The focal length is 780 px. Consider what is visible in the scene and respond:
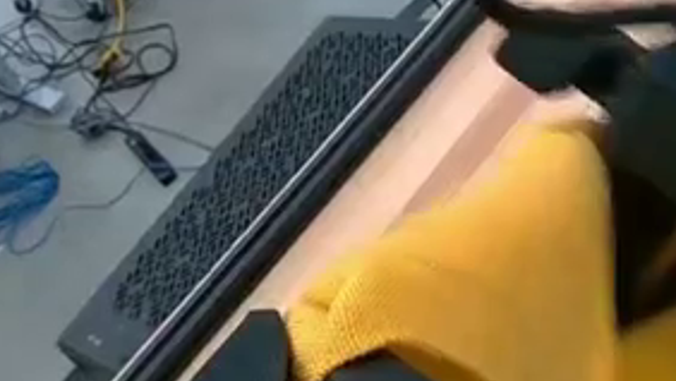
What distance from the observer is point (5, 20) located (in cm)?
285.8

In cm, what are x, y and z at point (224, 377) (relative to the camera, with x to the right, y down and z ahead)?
(-1.2, 2.0, 8.0)

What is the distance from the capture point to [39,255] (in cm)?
196.5

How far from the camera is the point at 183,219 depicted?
0.924m

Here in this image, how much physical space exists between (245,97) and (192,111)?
0.534ft

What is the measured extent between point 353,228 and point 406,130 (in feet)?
0.299

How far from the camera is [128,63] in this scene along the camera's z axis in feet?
8.070

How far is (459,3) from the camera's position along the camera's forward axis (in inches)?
24.37

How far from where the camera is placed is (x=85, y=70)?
2530 mm

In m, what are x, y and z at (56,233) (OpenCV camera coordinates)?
(-0.757, 0.116, 1.995)

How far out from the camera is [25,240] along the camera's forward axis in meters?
2.027

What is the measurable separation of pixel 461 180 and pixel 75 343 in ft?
1.720

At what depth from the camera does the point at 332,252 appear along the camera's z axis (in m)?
0.503

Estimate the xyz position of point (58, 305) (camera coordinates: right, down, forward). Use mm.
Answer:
(-681, 281, 1808)

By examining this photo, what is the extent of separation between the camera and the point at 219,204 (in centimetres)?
92.2
